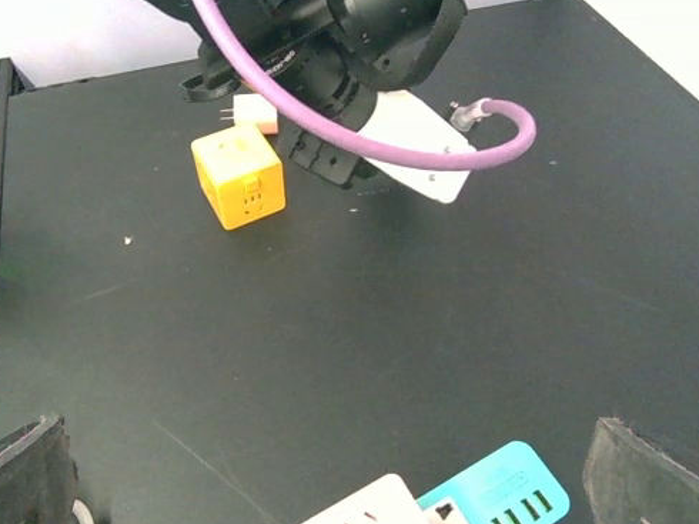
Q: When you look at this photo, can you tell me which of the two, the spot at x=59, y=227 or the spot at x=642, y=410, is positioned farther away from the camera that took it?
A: The spot at x=59, y=227.
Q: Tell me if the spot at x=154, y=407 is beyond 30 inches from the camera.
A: No.
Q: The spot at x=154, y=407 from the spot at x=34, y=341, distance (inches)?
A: Roughly 4.6 inches.
